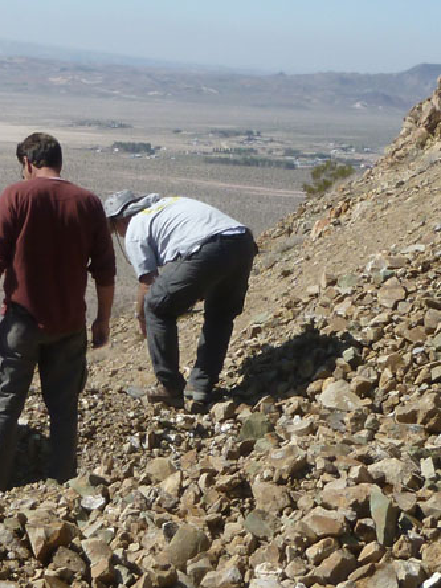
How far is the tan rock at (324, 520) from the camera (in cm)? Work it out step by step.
Edge pixels: (302, 522), (346, 522)
Real size ≈ 14.4 cm
Size in the image = 346 - 302 = 44 px
Focal length ≈ 1040 px
Depth = focal length * real size / size in the image = 1040 * 14.4 / 44 = 340.4 cm
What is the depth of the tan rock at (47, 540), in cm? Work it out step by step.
Edge pixels: (44, 511), (44, 562)
Real size ≈ 17.8 cm
Size in the image = 562 - 511 = 51 px
Depth = focal length * real size / size in the image = 1040 * 17.8 / 51 = 363.0 cm
